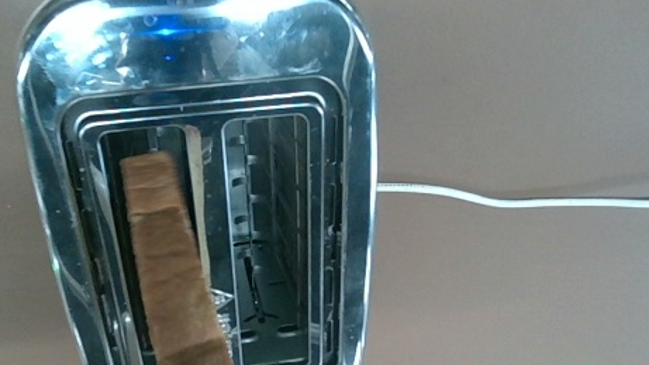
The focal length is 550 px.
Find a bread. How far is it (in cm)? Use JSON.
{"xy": [182, 303], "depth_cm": 16.2}
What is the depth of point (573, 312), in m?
0.549
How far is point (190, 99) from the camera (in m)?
0.221
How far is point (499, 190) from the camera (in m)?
0.470
